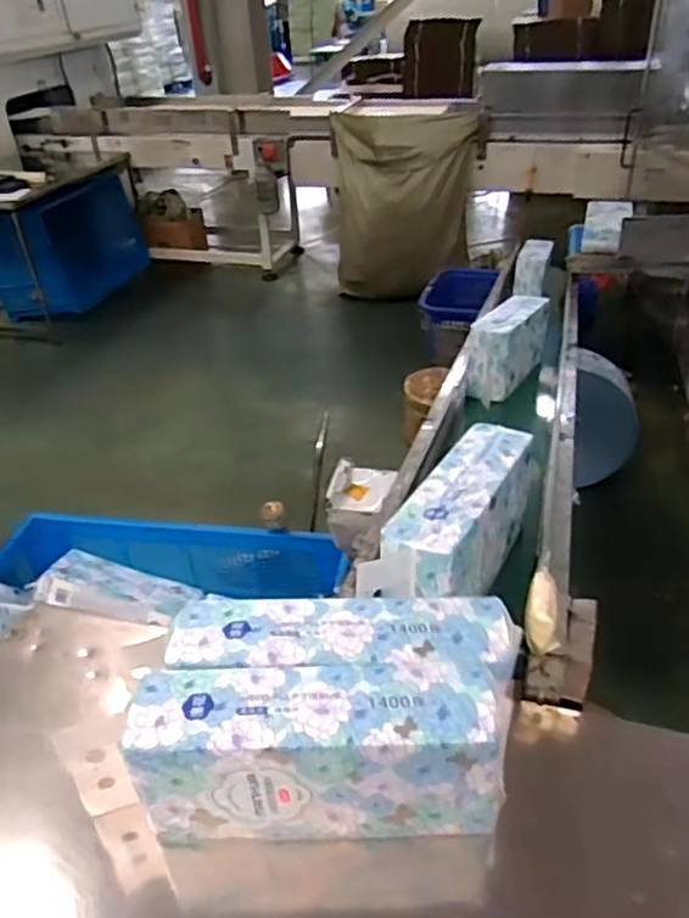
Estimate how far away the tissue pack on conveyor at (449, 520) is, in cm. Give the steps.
Opposite edges: (533, 441), (415, 577)
Physical span ≈ 23.3 cm
Apparent span = √((533 - 415)² + (577 - 441)²) = 180 px
Focal length ≈ 700 px
Distance = focal length · physical span / apparent span = 700 · 23.3 / 180 = 90.6 cm
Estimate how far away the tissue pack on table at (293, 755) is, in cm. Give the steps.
Opposite edges: (123, 758), (504, 748)
Physical span ≈ 37.5 cm
Apparent span = √((504 - 123)² + (758 - 748)²) = 381 px
Distance = focal length · physical span / apparent span = 700 · 37.5 / 381 = 68.9 cm
